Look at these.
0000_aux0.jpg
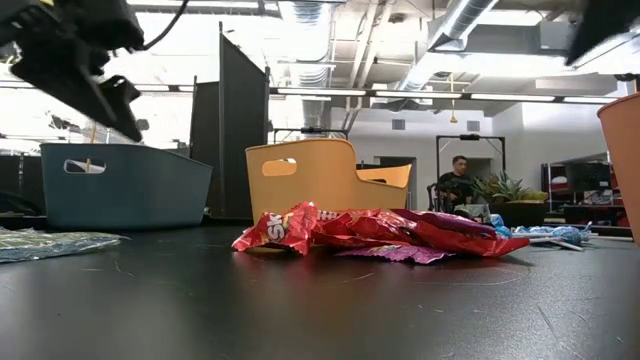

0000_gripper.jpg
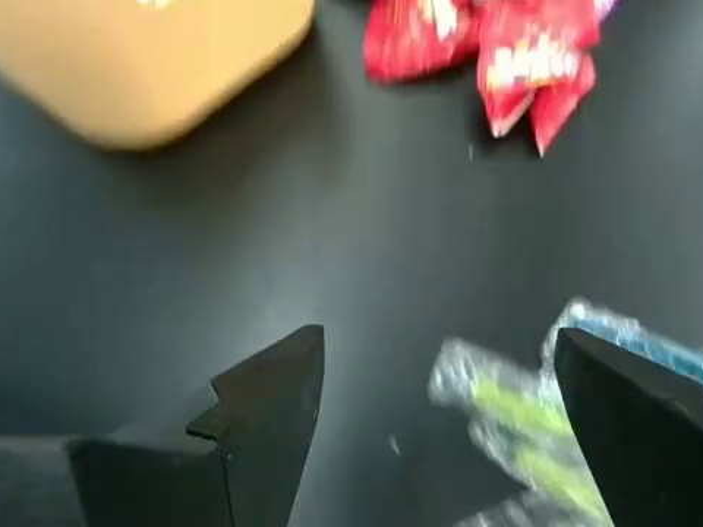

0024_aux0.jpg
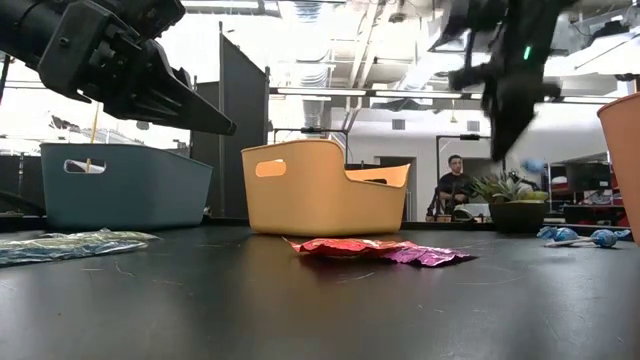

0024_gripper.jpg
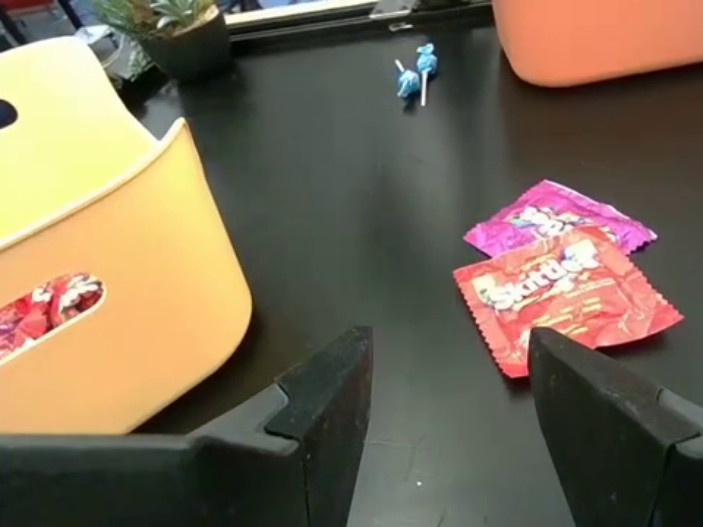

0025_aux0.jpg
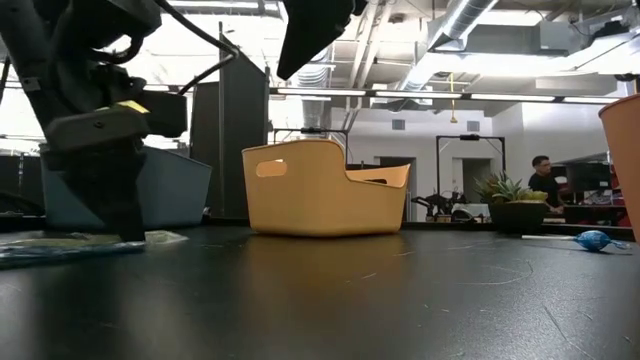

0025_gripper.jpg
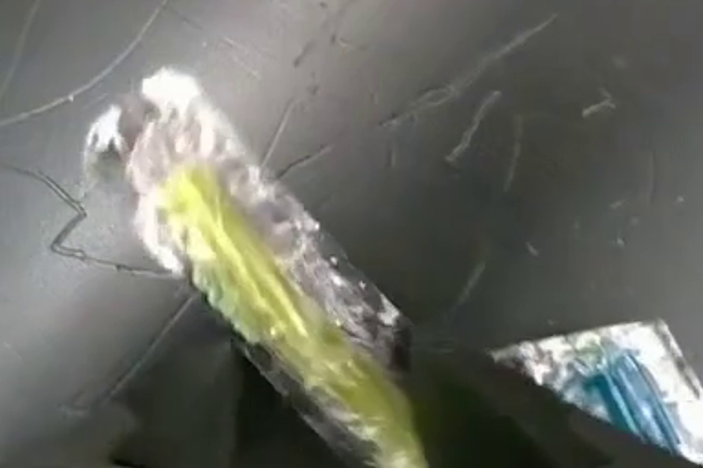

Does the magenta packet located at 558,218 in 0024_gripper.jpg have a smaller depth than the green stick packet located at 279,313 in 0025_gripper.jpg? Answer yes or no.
no
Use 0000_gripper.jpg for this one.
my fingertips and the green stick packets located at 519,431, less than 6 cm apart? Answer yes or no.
no
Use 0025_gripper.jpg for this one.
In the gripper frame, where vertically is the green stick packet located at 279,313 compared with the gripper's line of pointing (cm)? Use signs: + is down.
-1.8
